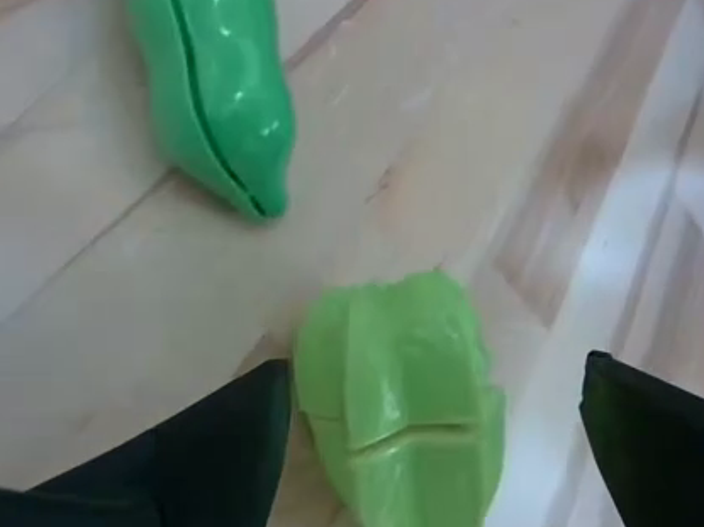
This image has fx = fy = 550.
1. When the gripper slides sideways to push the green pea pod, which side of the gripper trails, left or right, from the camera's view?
right
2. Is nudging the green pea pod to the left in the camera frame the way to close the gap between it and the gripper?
no
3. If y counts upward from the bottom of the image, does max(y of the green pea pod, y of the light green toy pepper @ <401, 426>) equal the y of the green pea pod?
yes
